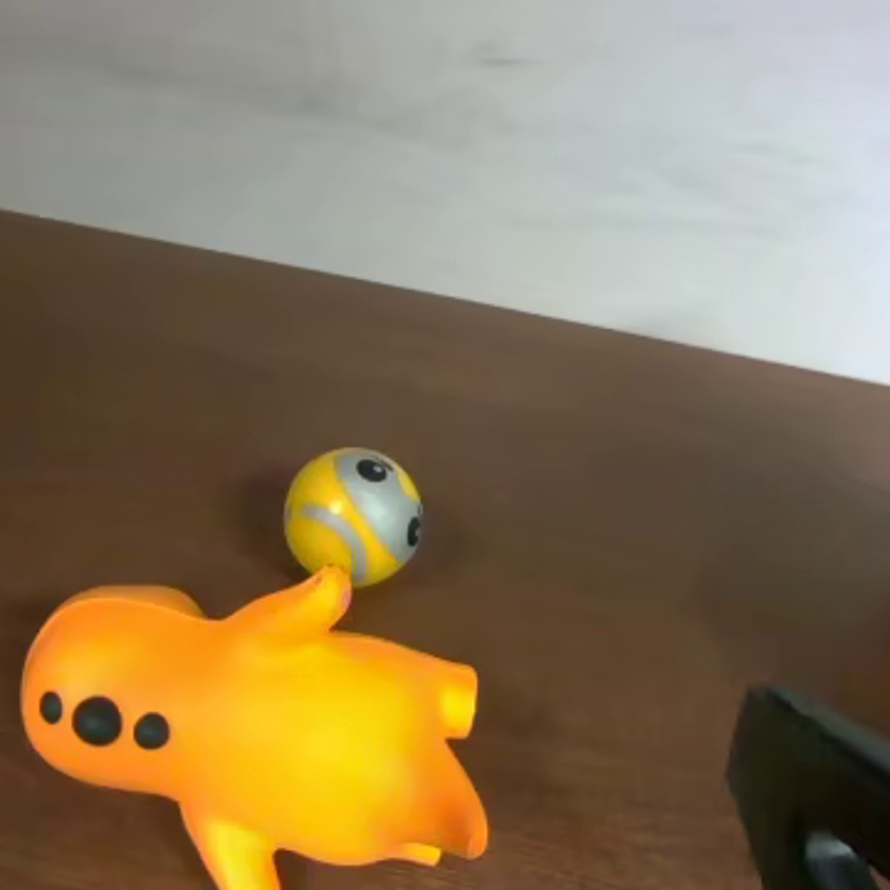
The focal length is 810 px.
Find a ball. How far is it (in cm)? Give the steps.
Position in the image: (352, 505)
Endpoints: (285, 516), (421, 516)
Apparent span = 421 - 285 = 136 px
Real span ≈ 5.4 cm
Depth = focal length × real span / apparent span = 810 × 5.4 / 136 = 32.2 cm
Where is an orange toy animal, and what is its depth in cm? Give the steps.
Position in the image: (253, 715)
Endpoints: (38, 750), (474, 715)
Apparent span = √((474 - 38)² + (750 - 715)²) = 437 px
Real span ≈ 12.4 cm
Depth = focal length × real span / apparent span = 810 × 12.4 / 437 = 23.0 cm
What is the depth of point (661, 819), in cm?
27.0
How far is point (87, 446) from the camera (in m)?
0.40
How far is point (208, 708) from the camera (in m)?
0.21
